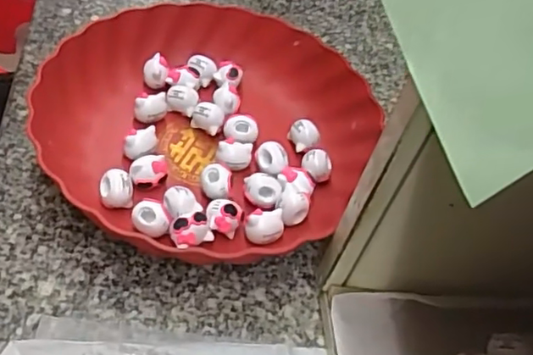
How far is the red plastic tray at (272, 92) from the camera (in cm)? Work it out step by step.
Endpoints: (28, 132), (381, 132)
Physical size ≈ 25.9 cm
Size in the image = 381 − 28 = 353 px
Focal length ≈ 580 px
Distance = focal length × physical size ÷ size in the image = 580 × 25.9 ÷ 353 = 42.6 cm
